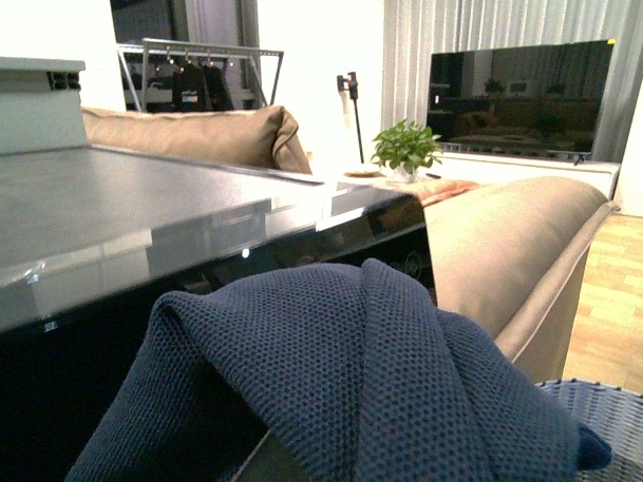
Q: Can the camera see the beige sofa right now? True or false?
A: True
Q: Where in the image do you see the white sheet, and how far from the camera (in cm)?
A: I can't see the white sheet here.
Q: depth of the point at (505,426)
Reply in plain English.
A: I'd estimate 6.0 cm.
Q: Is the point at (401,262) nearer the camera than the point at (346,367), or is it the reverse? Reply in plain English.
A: The point at (346,367).
